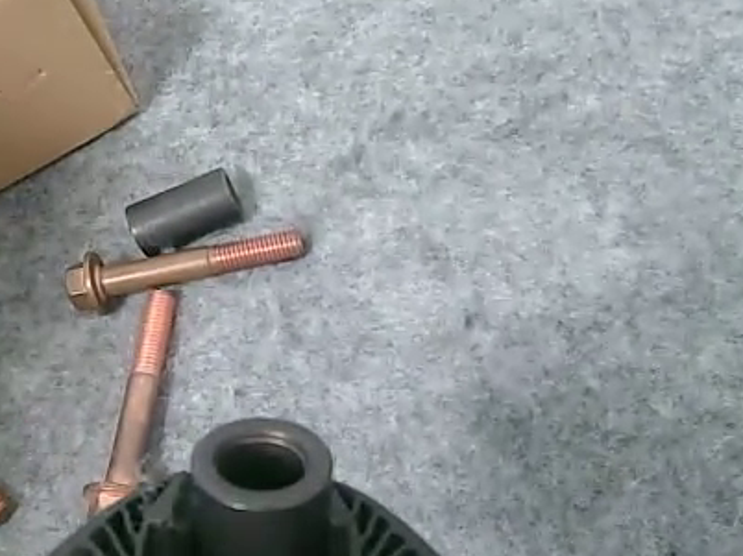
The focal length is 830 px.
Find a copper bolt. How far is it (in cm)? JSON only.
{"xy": [95, 281], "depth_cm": 26.3}
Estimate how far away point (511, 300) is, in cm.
24.6
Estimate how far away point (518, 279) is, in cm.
24.7
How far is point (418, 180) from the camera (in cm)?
26.8
